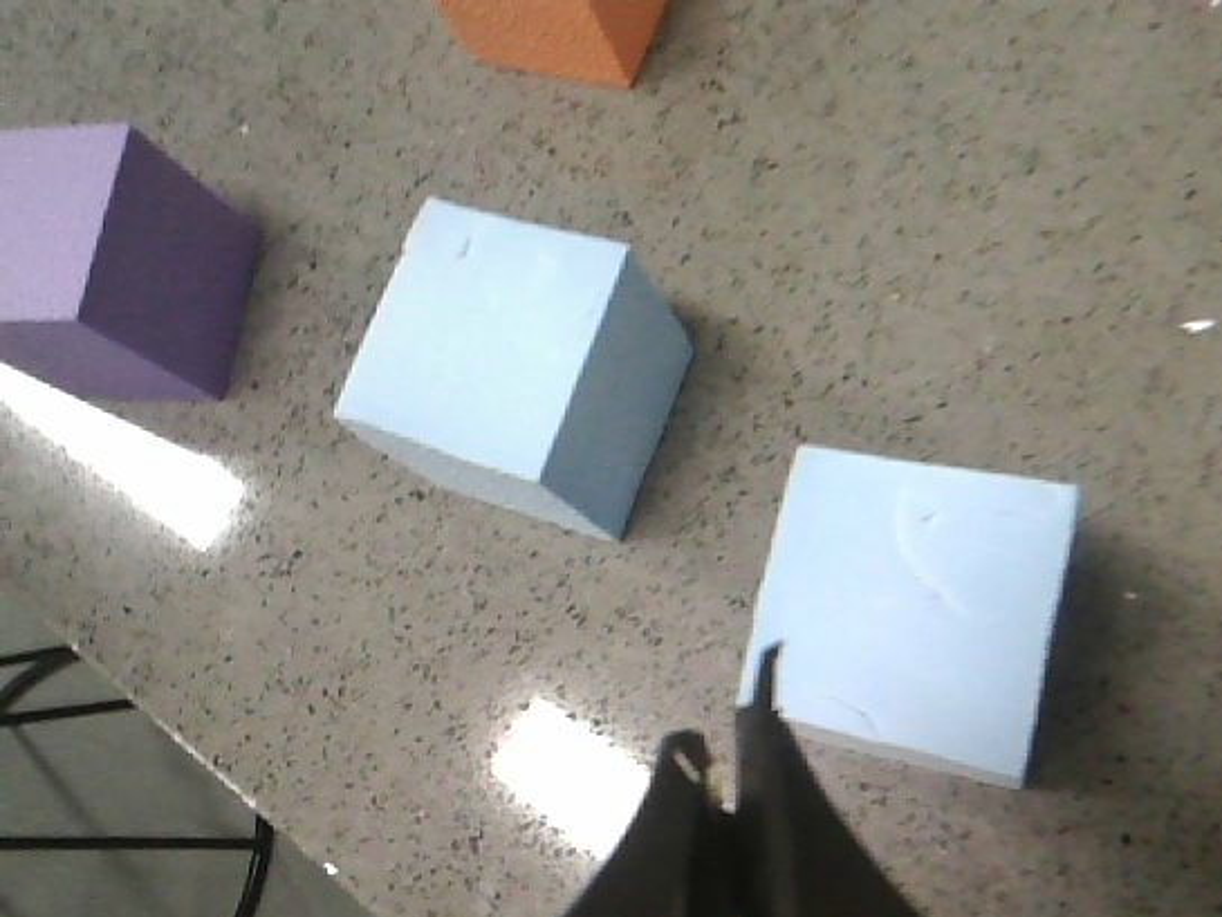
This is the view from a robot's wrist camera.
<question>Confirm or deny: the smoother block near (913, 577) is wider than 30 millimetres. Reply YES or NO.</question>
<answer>YES</answer>
